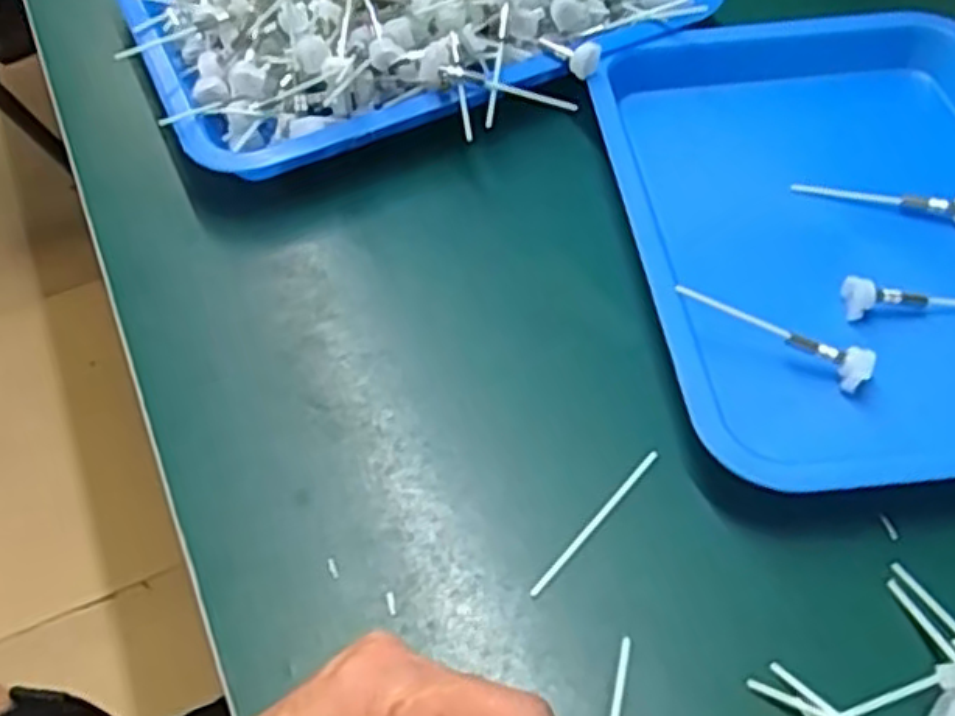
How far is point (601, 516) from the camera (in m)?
0.365
